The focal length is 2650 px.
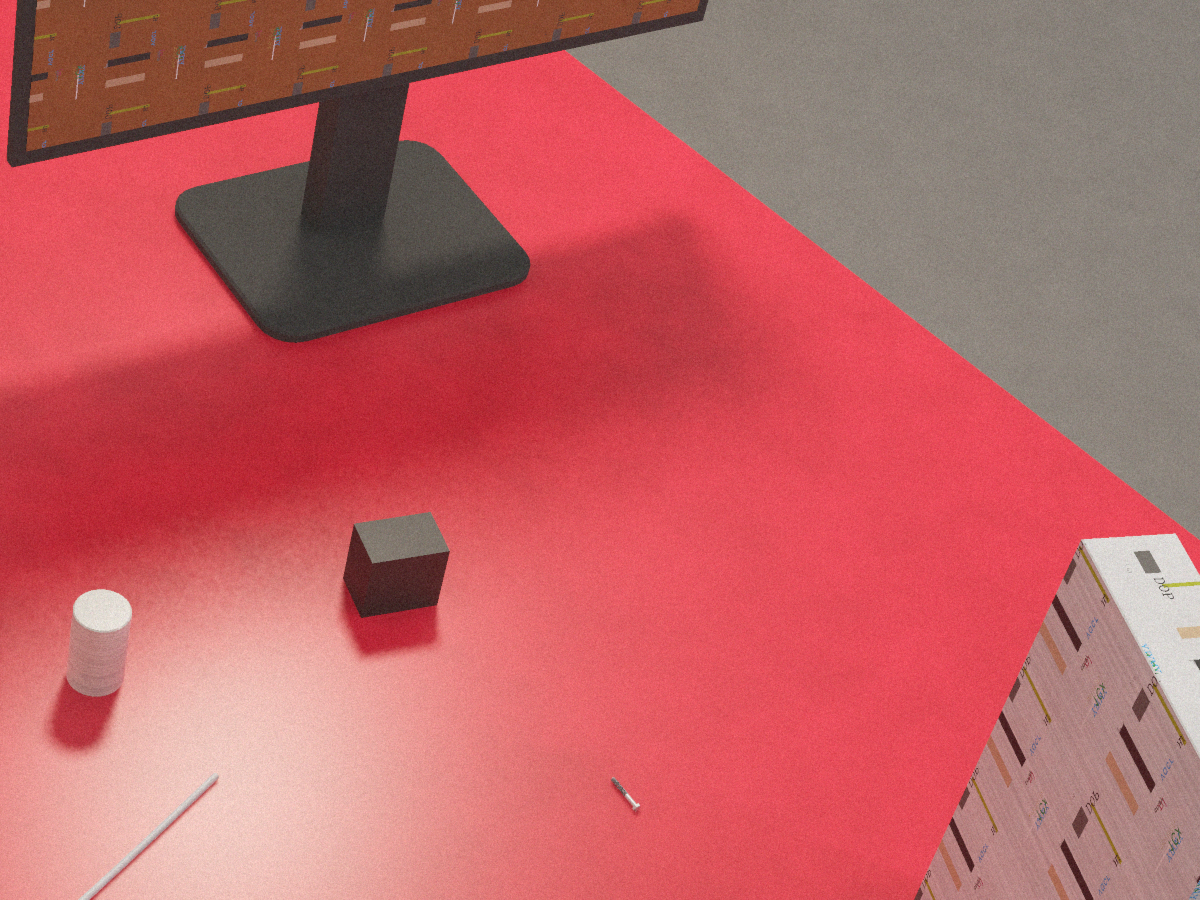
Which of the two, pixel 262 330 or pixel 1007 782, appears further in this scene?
pixel 262 330

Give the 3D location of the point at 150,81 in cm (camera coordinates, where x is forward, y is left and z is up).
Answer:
(169.0, 28.6, 23.5)

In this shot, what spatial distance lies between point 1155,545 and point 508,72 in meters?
0.90

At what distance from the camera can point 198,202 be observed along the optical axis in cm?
189.2

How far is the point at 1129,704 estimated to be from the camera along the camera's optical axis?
131.3 centimetres

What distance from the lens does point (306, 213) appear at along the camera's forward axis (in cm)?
189.9

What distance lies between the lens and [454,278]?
1.89 metres

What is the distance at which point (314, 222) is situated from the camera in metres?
1.89

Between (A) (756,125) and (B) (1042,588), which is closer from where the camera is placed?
(B) (1042,588)

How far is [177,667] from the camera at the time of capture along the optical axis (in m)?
1.59

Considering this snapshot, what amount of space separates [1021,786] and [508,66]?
89.4 centimetres

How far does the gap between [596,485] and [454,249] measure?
0.24 meters

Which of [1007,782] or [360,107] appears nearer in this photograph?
[1007,782]

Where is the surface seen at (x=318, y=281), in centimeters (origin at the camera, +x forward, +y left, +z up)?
(185.6, 19.7, 11.8)

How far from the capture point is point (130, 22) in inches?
64.85

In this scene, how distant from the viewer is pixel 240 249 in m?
1.86

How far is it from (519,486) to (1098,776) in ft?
1.76
